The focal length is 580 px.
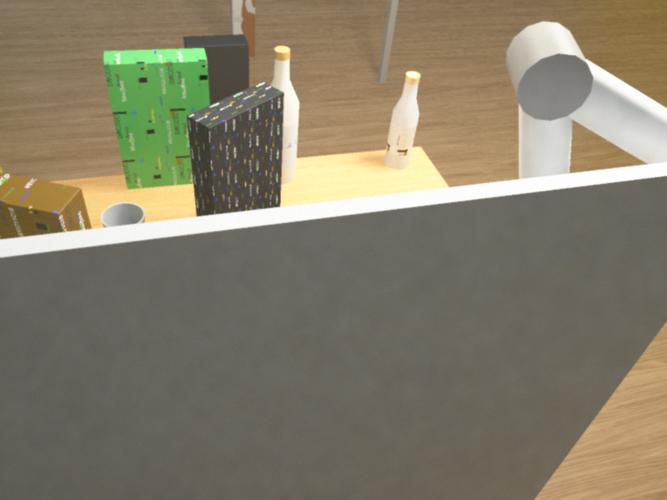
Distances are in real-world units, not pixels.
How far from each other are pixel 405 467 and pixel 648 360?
127.5 cm

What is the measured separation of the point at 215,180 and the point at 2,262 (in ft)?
1.840

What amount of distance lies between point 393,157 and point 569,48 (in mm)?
740

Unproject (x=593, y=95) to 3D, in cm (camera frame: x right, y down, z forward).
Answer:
(30.2, -18.0, 67.3)

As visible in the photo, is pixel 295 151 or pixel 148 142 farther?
pixel 295 151

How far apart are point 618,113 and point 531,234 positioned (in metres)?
0.216

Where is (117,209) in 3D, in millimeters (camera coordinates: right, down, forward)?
(-405, -76, 1084)

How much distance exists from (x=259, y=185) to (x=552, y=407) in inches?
24.83

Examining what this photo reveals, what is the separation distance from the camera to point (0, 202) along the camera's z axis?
2.440 feet

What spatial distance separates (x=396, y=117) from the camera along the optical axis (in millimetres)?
1310

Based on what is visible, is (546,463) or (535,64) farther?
(546,463)

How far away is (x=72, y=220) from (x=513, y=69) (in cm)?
59.6

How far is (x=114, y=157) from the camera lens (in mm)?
2360

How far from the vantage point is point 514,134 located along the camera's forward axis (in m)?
2.774

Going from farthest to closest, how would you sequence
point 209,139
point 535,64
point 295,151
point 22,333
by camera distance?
1. point 295,151
2. point 209,139
3. point 535,64
4. point 22,333

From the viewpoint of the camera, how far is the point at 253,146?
1008 mm

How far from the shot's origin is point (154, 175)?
1244 mm

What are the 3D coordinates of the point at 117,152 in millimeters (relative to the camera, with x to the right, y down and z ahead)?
(-891, -405, 2392)

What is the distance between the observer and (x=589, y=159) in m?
2.668

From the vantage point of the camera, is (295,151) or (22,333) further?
(295,151)

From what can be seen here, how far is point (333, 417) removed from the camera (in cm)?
72.9

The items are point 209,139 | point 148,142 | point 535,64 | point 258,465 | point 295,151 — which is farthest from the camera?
point 295,151

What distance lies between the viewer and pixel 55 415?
56.9cm
